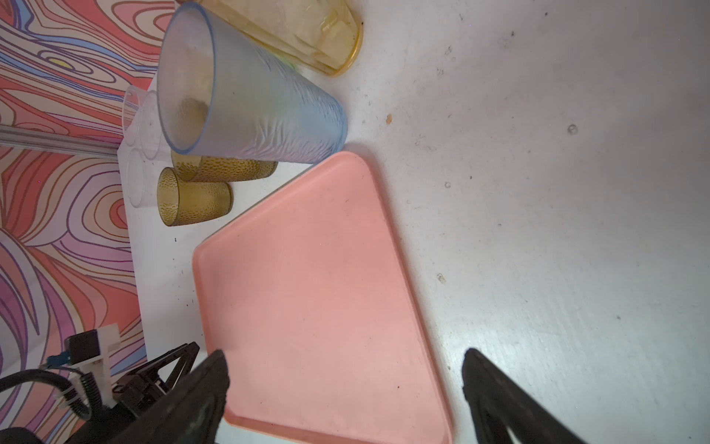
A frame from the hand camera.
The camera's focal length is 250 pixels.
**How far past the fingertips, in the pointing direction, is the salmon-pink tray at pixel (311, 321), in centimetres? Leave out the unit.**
14.9

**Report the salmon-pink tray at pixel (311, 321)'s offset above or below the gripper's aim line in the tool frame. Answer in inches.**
down by 5.5

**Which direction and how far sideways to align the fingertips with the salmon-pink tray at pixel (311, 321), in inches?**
left by 1.5

